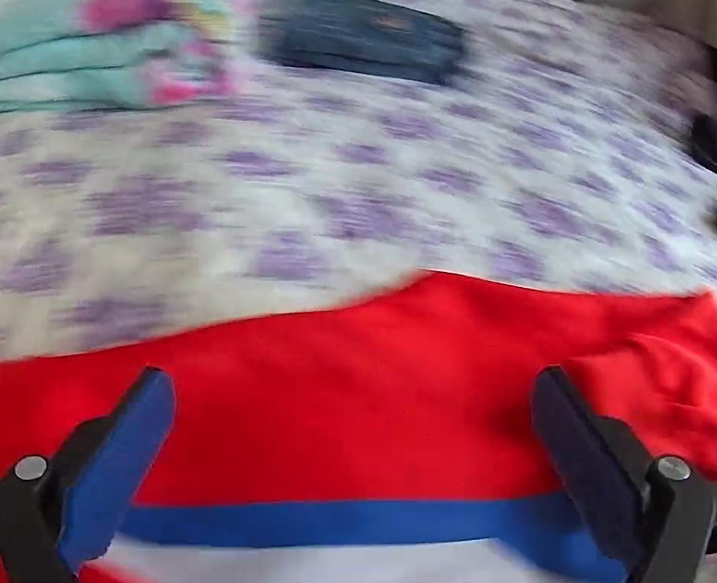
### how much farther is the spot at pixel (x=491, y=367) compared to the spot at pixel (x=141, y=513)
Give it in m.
0.093

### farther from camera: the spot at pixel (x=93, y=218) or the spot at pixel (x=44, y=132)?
spot at pixel (x=44, y=132)

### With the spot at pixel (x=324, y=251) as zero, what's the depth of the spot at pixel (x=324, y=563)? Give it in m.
-0.142

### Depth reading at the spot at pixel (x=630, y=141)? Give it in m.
0.533

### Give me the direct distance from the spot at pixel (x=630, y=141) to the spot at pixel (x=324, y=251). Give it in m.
0.499

